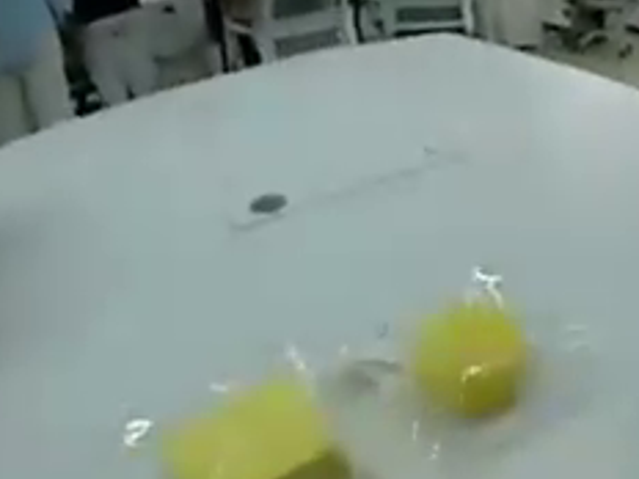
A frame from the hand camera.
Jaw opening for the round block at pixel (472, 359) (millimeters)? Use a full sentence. Edge to edge, the round block at pixel (472, 359) spans 74 millimeters.
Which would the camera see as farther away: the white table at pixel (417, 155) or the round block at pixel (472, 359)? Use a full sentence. Of the white table at pixel (417, 155) and the round block at pixel (472, 359), the one sitting further away is the white table.
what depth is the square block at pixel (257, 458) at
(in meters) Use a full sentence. The estimated depth of the square block at pixel (257, 458) from the camera is 0.295 meters.
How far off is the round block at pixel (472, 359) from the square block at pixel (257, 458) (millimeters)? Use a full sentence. Measured in 3D, the distance from the square block at pixel (257, 458) to the round block at pixel (472, 359) is 144 millimeters.
